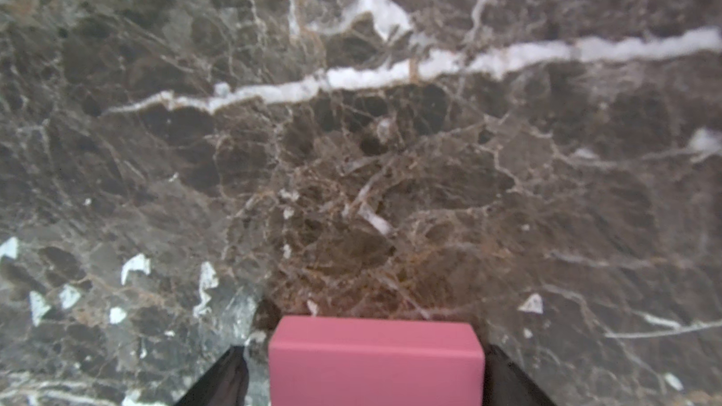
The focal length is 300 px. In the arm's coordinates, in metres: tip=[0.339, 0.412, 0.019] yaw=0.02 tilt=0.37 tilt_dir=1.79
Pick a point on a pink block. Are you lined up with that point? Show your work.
Pink block: pixel (371, 380)
Where the gripper would land: (362, 364)
Offset right in the image ~ 0.004 m
Offset up in the image ~ 0.003 m
Image right, in the arm's axes = (cos(yaw), sin(yaw)) = (cos(0.02), sin(0.02)) = (1.000, 0.020)
Image up, in the arm's axes = (-sin(yaw), cos(yaw)) = (-0.020, 1.000)
Move = offset right * image right + offset up * image up = 0.004 * (1.000, 0.020) + 0.003 * (-0.020, 1.000) = (0.004, 0.003) m
New position = tip + move = (0.339, 0.412) + (0.004, 0.003) = (0.343, 0.415) m
Length of the move = sqrt(0.004**2 + 0.003**2) = 0.005 m
Lined up (within 0.02 m)? 0.005 < 0.02, so yes
